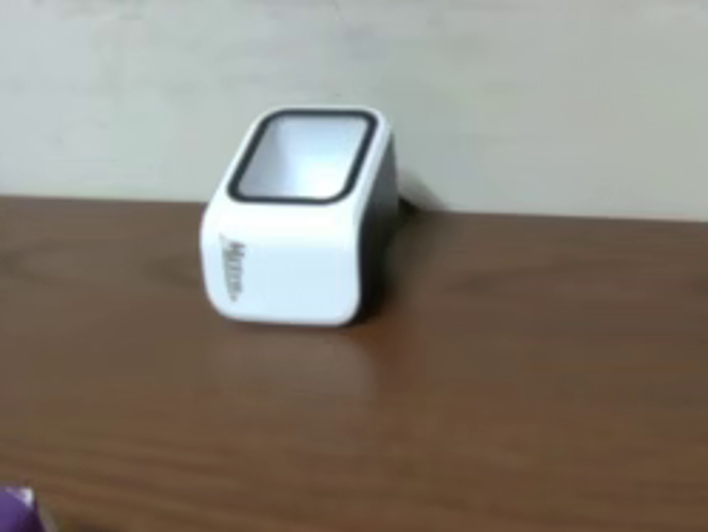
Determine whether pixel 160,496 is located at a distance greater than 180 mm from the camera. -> yes
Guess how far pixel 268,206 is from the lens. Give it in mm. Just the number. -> 504
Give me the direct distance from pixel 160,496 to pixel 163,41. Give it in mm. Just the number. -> 359
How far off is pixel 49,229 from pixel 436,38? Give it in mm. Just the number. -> 298
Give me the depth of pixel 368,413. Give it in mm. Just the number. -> 429
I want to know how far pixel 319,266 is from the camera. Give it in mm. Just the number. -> 490
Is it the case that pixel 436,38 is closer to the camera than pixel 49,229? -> yes
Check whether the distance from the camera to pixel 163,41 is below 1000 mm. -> yes
